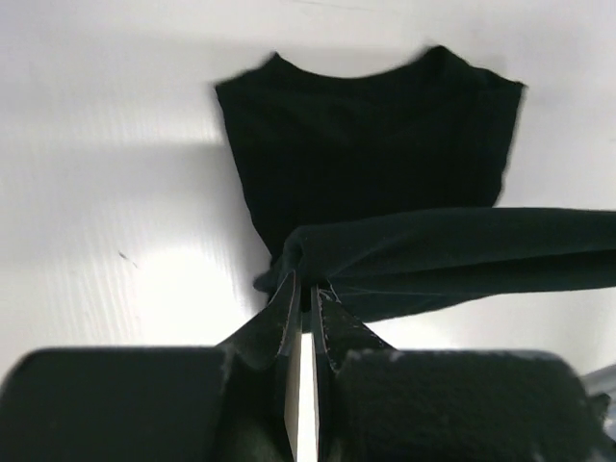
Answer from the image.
**Question:** How far into the scene is pixel <182, 303>, counting from the camera, in inches? Round it. Spell it out.
**Answer:** eleven inches

**Question:** what depth is pixel <216, 73> at
In inches, please. Round it. Spell it out.
**Answer:** ten inches

**Question:** How far does pixel <199, 247> sit from pixel <182, 303>, in inches? Round it. Spell it out.
**Answer:** two inches

